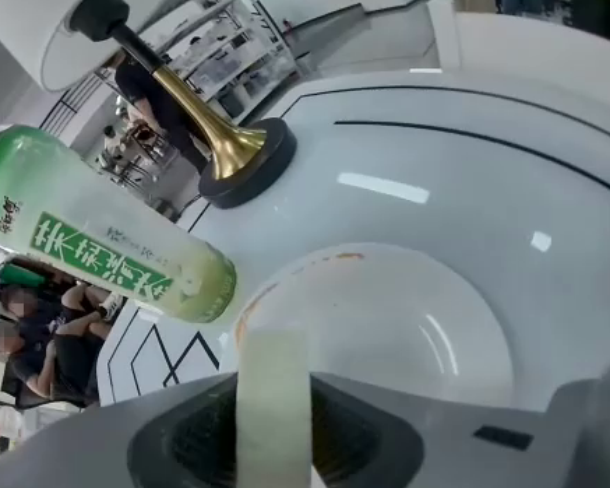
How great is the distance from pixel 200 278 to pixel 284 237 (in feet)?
0.238

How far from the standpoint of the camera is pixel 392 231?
0.135 metres

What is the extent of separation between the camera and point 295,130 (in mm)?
251

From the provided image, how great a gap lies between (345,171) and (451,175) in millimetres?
81

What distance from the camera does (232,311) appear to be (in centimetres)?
15.0

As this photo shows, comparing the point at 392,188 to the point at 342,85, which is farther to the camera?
the point at 342,85

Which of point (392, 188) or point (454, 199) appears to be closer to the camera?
point (454, 199)

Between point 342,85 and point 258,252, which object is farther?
point 342,85

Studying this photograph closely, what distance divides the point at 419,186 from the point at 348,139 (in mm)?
93

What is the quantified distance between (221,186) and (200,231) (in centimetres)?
5.6

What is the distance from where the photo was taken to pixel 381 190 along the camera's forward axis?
0.156m

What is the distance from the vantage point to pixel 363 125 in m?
0.208

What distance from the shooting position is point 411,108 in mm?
196

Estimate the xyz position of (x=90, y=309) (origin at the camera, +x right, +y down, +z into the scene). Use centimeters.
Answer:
(-191.8, 54.8, 125.2)

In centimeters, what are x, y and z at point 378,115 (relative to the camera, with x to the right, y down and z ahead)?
(8.0, -13.4, 20.8)

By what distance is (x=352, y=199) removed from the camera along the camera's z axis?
0.162m

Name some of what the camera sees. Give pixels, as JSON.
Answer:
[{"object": "round white dish", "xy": [413, 322]}, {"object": "green plastic bottle", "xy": [101, 244]}]

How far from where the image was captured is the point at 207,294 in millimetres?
144
